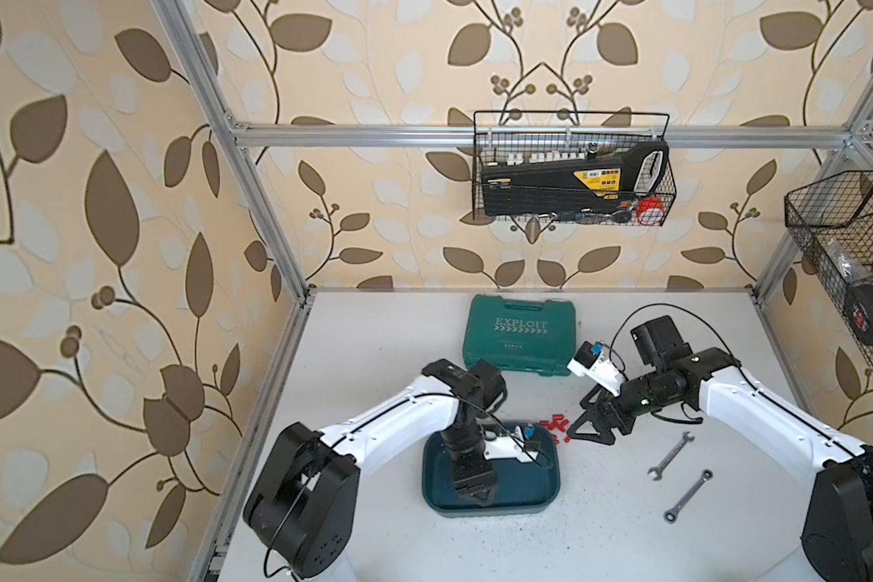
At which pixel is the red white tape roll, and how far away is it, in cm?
(650, 209), 87.5 cm
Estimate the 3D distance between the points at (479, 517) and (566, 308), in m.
0.515
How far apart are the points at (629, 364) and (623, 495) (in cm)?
29.6
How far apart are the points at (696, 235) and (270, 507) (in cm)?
102.7
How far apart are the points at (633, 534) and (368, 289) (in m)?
0.855
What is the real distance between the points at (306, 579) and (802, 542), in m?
0.502
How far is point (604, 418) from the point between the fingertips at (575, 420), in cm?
9.6
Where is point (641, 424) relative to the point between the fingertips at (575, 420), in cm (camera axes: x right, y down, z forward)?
9.2, -0.5, -7.3
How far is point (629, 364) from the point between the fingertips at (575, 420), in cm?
14.7
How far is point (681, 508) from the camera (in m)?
0.880
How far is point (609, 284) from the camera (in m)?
1.251
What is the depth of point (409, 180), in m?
1.022
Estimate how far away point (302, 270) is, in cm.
122.9
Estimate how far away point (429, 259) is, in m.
1.196
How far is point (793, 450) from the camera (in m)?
0.501
